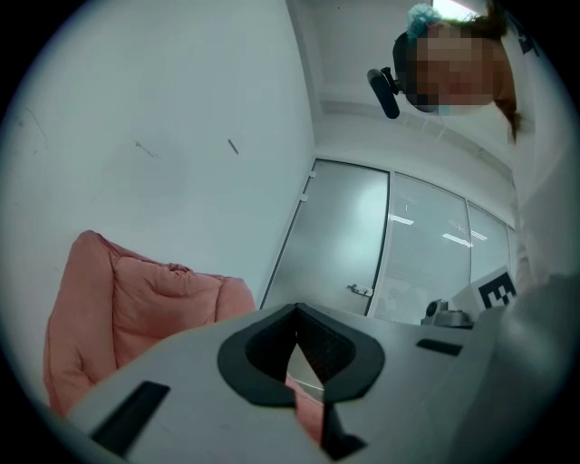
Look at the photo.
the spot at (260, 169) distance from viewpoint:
76.1 cm.
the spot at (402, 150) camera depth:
132.1 cm.
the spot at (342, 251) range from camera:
116.3 cm.
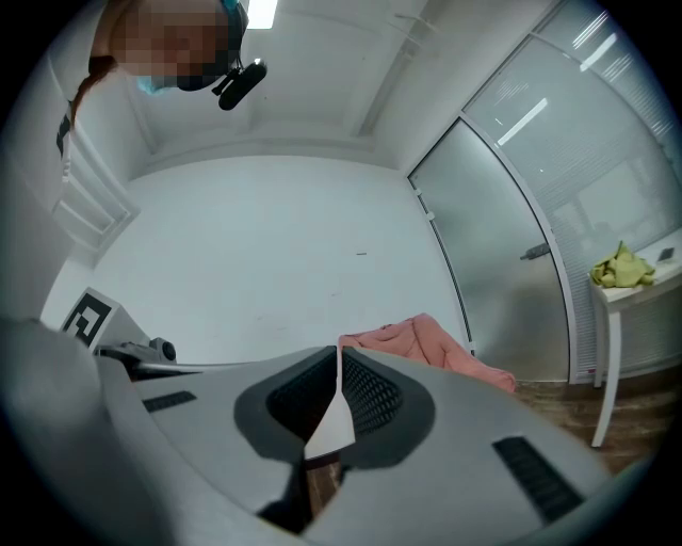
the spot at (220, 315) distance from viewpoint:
79.3 cm.
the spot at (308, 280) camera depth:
103.2 cm.
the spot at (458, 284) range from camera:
134.7 cm.
